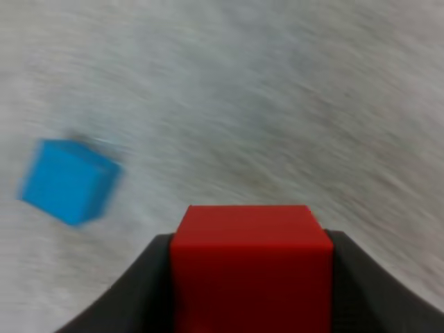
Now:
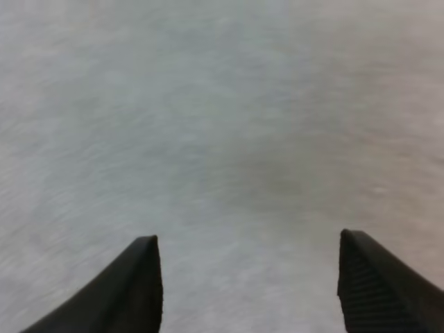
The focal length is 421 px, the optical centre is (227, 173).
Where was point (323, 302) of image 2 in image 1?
out of view
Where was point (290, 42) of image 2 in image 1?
out of view
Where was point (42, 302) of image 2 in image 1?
[238, 94]
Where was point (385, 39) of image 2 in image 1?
out of view
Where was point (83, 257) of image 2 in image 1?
[295, 53]
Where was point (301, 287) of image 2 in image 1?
out of view
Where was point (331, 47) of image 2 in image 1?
out of view
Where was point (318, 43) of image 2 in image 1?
out of view
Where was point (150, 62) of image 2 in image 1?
out of view
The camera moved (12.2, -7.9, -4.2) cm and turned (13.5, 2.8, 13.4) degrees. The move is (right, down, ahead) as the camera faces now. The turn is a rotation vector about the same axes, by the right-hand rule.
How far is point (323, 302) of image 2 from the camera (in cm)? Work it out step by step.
Same point in image 1: out of view, so can't triangulate
Depth: about 31.2 cm
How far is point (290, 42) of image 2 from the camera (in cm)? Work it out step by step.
Same point in image 1: out of view, so can't triangulate
Depth: about 34.4 cm
